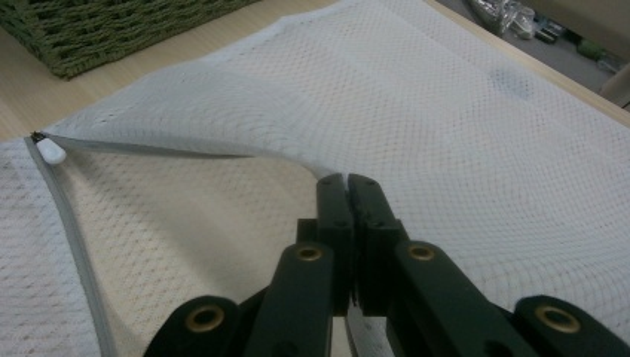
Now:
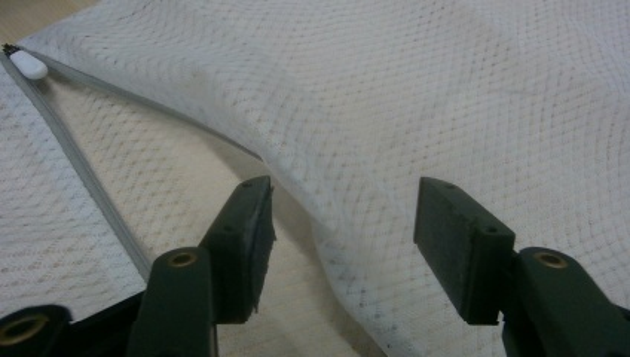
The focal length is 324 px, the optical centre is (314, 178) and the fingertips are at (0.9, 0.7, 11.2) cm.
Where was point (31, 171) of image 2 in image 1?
[34, 251]
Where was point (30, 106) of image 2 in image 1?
[45, 189]
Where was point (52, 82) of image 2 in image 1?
[71, 173]
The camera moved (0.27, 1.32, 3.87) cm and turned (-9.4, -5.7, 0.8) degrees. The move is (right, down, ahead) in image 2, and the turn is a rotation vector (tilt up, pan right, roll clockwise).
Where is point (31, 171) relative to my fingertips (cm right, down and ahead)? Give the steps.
Same point in image 1: (34, 251)
Lens distortion: small
Corrected for the turn = (34, 251) rotated by (9.4, 5.7, -0.8) degrees = (92, 197)
Parallax in x = 92 - 31 = 61 px
Pixels from centre = 92 - 314 = -222 px
Depth = (focal length × move right - pixels from centre × move ahead) / parallax = (324 × 0.27 - (-222) × 3.87) / 61 = (87.48 - (-859.14)) / 61 = 946.62 / 61 = 15.5 cm
Right of the camera ≈ -13.7 cm
Down from the camera ≈ -0.3 cm
From the fingertips = (right, down, depth) - fingertips = (-13.7, -0.3, 15.5) - (0.9, 0.7, 11.2) = (-14.6, -1.0, 4.3) cm
If I closed now, would that point be between the fingertips? no
